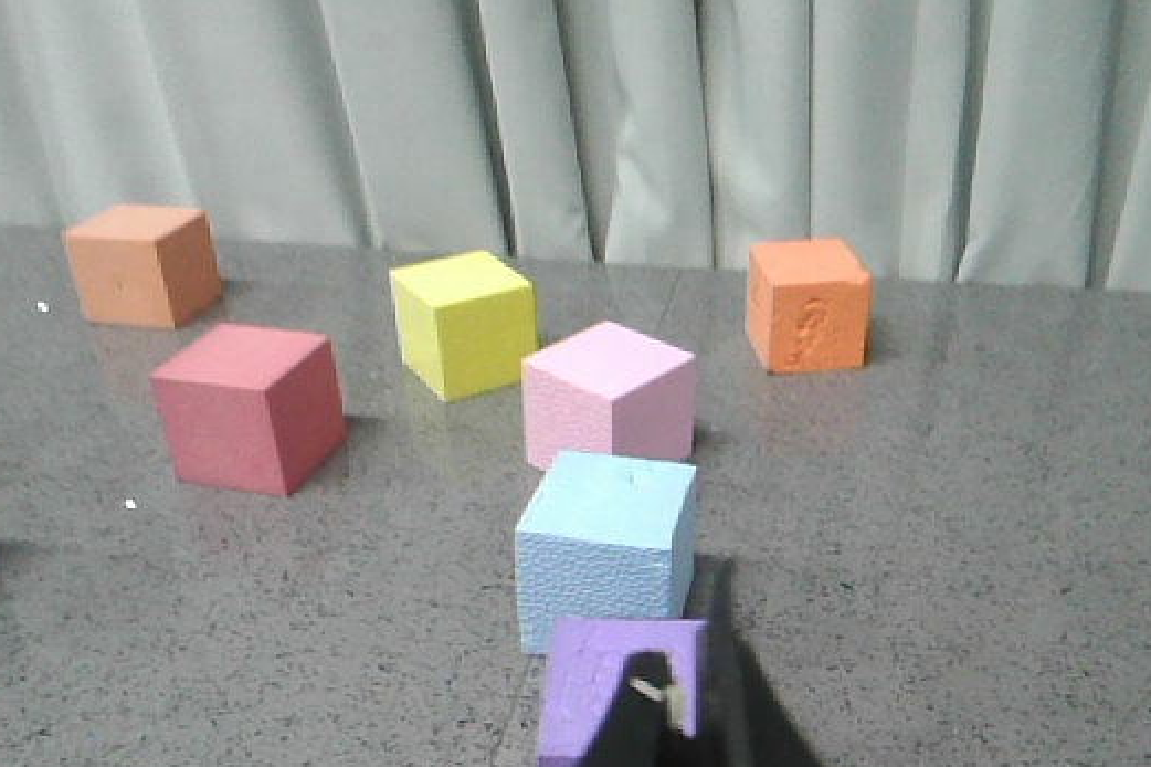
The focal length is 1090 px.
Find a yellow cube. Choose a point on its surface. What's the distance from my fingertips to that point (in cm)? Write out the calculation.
Where the fingertips would meet: pixel (698, 730), depth ≈ 11.7 cm
Yellow cube: pixel (465, 308), depth ≈ 59.1 cm
Ahead = object depth - fingertip depth = 59.1 - 11.7 = 47.4 cm
Right of the fingertips ≈ -11.5 cm
Down from the fingertips ≈ -9.9 cm
Straight-line distance = sqrt(ahead^2 + right^2 + down^2) = sqrt(47.4^2 + (-11.5)^2 + (-9.9)^2) = 49.8 cm
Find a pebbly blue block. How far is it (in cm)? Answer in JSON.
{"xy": [606, 522], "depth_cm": 41.2}
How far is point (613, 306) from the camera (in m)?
0.726
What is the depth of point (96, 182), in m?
0.837
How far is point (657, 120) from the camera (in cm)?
73.7
